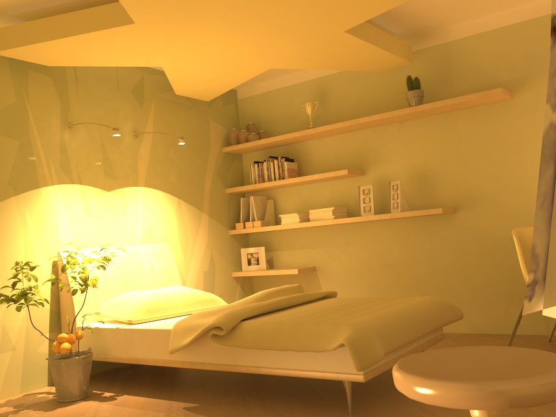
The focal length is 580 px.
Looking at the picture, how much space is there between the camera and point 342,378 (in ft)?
8.69

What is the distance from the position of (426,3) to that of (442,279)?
2110 mm

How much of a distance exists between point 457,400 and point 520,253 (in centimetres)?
287

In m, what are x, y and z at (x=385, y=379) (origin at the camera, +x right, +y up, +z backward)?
(0.61, -0.97, -3.31)

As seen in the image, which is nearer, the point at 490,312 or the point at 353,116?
the point at 490,312

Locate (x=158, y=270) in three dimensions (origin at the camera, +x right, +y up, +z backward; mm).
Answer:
(-939, -489, -4526)

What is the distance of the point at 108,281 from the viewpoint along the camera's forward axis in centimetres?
411

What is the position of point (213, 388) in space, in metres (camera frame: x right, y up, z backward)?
(-0.38, -1.06, -3.41)

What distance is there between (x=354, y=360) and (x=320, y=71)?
3355 millimetres

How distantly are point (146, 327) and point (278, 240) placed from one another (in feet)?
7.45

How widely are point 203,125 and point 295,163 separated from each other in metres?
0.94

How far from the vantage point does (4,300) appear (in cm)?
319

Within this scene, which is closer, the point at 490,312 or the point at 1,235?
the point at 1,235

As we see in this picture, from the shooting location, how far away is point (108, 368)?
423 cm

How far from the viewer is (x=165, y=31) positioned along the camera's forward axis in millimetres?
3460

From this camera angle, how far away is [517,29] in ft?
14.0

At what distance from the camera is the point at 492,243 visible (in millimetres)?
4393

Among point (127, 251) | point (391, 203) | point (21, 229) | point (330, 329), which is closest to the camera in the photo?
point (330, 329)

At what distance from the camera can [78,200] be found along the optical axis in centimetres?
416

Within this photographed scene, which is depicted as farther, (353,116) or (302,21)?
(353,116)

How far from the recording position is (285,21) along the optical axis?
3474mm

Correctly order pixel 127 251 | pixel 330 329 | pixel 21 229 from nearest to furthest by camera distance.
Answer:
pixel 330 329 < pixel 21 229 < pixel 127 251

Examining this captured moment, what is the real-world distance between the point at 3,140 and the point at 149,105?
4.49 ft
